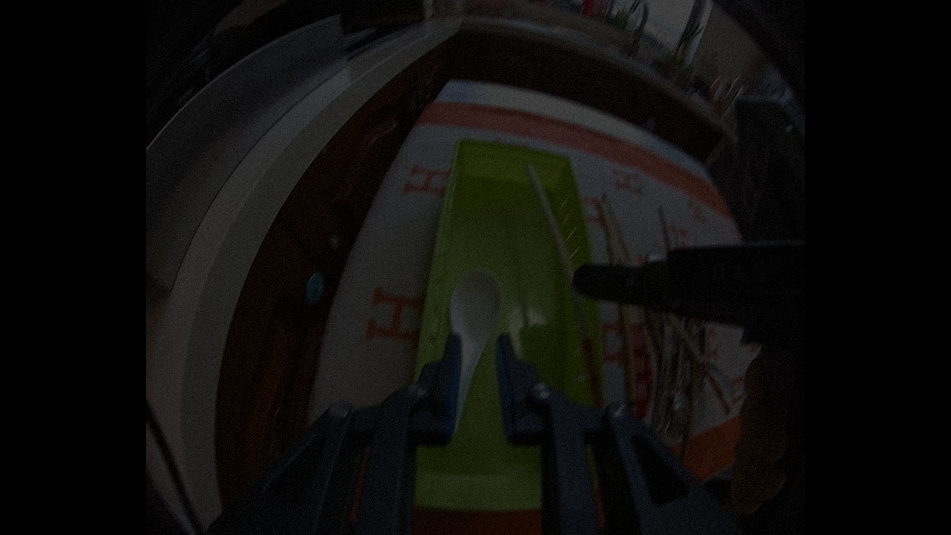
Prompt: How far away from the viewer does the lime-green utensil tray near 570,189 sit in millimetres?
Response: The lime-green utensil tray near 570,189 sits about 219 mm away.

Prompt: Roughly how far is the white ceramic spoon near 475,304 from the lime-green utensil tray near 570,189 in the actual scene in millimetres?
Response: About 144 mm.

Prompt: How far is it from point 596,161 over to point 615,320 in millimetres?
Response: Best guess: 235 mm.

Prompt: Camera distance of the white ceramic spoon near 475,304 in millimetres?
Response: That's 178 mm.

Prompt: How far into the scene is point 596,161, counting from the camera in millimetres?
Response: 306 mm.

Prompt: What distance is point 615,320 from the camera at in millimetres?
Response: I'd say 207 mm.

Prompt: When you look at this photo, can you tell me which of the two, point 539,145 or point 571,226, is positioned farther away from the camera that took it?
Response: That's point 539,145.

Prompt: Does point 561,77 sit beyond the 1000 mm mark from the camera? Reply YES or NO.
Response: NO

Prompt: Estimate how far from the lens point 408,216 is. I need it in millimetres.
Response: Around 233 mm.

